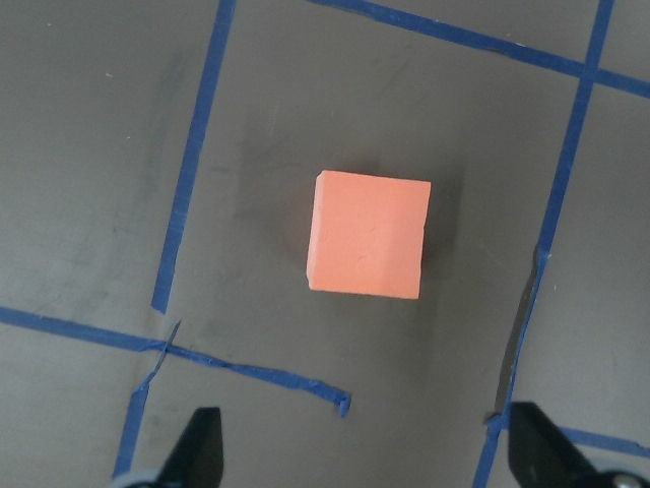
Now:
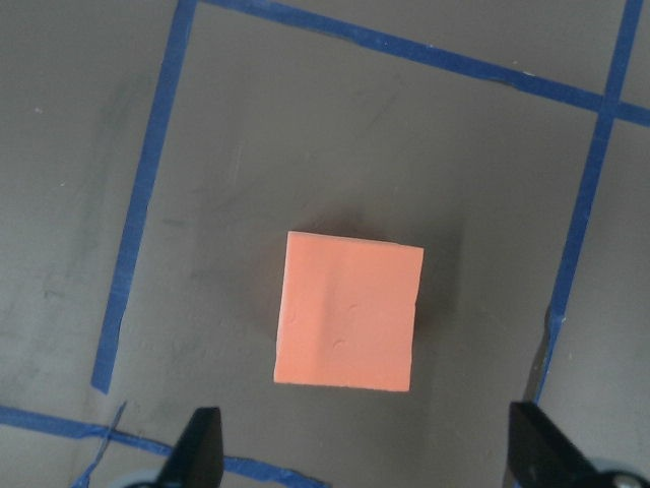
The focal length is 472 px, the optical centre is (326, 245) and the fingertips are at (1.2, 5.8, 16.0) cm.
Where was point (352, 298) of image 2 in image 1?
[373, 222]
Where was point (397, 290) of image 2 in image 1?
[409, 216]
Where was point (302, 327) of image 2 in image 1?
[332, 245]
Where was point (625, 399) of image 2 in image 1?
[601, 325]
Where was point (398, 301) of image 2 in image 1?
[410, 225]
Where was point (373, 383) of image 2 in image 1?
[389, 292]
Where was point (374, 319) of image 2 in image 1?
[390, 240]
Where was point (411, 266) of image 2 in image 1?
[421, 197]
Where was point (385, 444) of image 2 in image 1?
[397, 359]
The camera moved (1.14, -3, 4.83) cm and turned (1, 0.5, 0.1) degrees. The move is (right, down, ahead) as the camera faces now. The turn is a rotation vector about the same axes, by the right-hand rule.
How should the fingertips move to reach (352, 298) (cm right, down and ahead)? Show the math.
In image 1: (373, 222)
Lens distortion: small
Without the rotation = (373, 222) rotated by (-1, -0.5, -0.1) degrees = (369, 230)
Shift in y = 230 − 298 = -68 px
Pixels from centre = 230 − 245 = -15 px
Depth = (focal length × move down − pixels from centre × move ahead) / shift = (472 × (-3) − (-15) × 4.83) / (-68) = (-1416 − (-72.45)) / (-68) = -1343.55 / (-68) = 19.8 cm
Right of the camera = (x − centre x) × depth / focal length = (352 − 326) × 19.8 / 472 = 1.1 cm
Down from the camera = (y − centre y) × depth / focal length = (298 − 245) × 19.8 / 472 = 2.2 cm
Offset = (right, down, depth) − fingertips = (1.1, 2.2, 19.8) − (1.2, 5.8, 16.0) = (-0.1, -3.6, 3.8) cm
Between the fingers? no
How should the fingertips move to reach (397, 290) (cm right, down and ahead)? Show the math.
In image 1: (409, 216)
Lens distortion: small
Without the rotation = (409, 216) rotated by (-1, -0.5, -0.1) degrees = (405, 224)
Shift in y = 224 − 290 = -66 px
Pixels from centre = 224 − 245 = -21 px
Depth = (focal length × move down − pixels from centre × move ahead) / shift = (472 × (-3) − (-21) × 4.83) / (-66) = (-1416 − (-101.43)) / (-66) = -1314.57 / (-66) = 19.9 cm
Right of the camera = (x − centre x) × depth / focal length = (397 − 326) × 19.9 / 472 = 3.0 cm
Down from the camera = (y − centre y) × depth / focal length = (290 − 245) × 19.9 / 472 = 1.9 cm
Offset = (right, down, depth) − fingertips = (3.0, 1.9, 19.9) − (1.2, 5.8, 16.0) = (1.8, -3.9, 3.9) cm
Between the fingers? no
